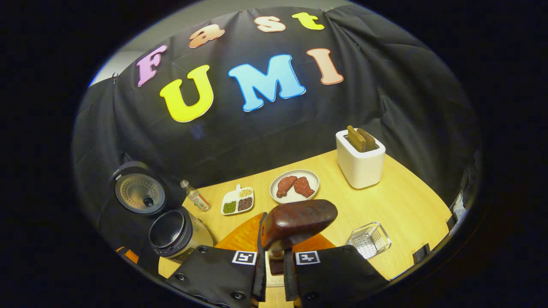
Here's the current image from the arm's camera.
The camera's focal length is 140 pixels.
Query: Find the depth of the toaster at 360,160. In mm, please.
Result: 354 mm
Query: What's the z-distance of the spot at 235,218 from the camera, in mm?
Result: 492 mm
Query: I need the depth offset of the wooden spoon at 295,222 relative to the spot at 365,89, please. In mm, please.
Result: -594 mm
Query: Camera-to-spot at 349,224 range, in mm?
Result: 321 mm
